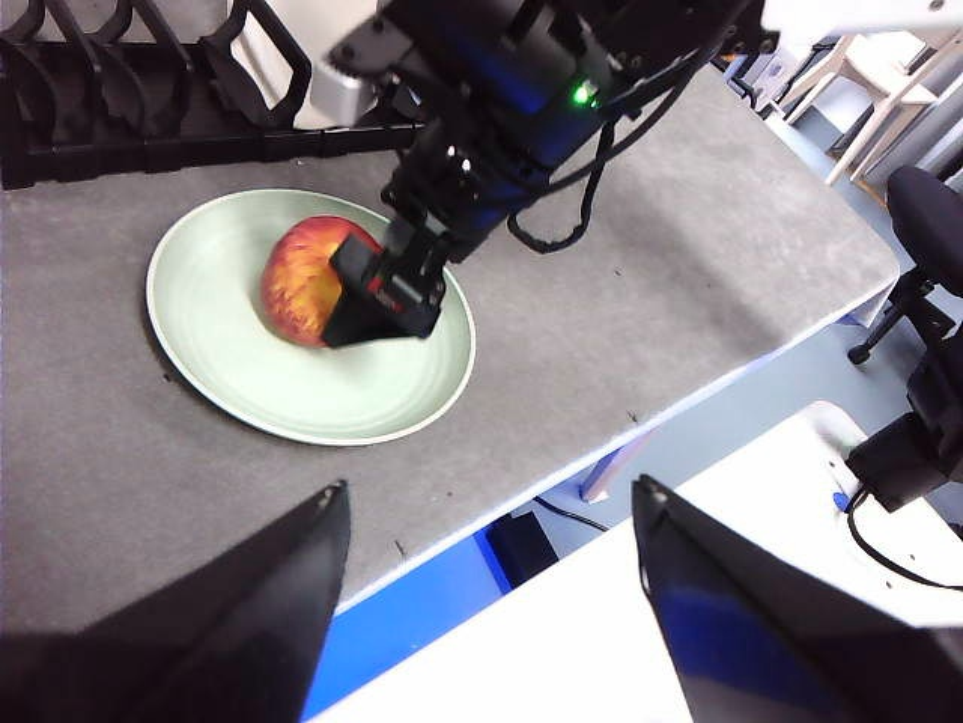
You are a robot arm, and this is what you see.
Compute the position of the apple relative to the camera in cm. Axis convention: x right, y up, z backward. (-10.7, 4.6, -37.8)
